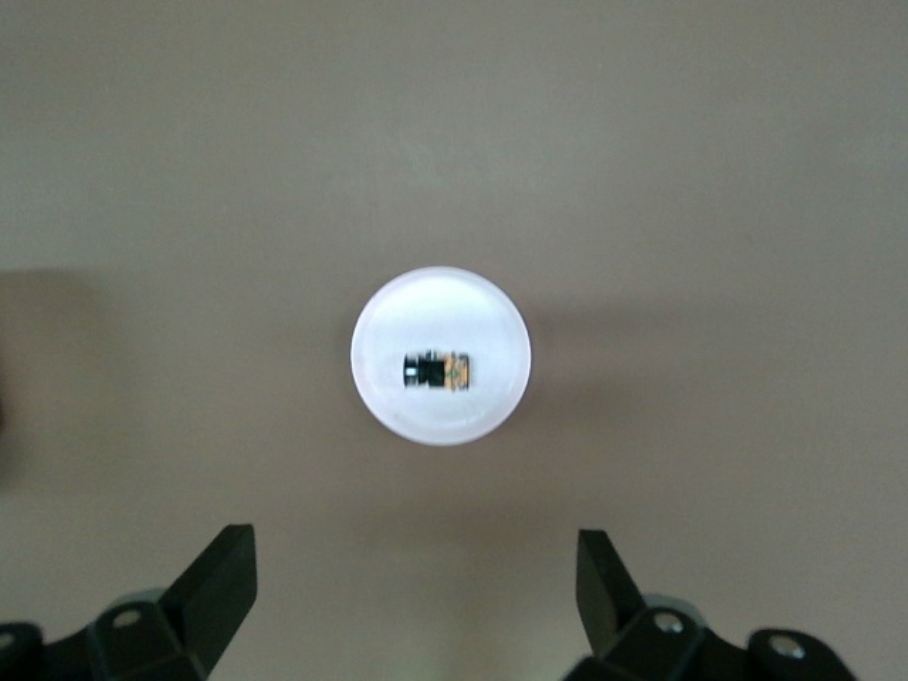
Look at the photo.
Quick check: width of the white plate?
18.4 cm.
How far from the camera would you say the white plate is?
56.6 cm.
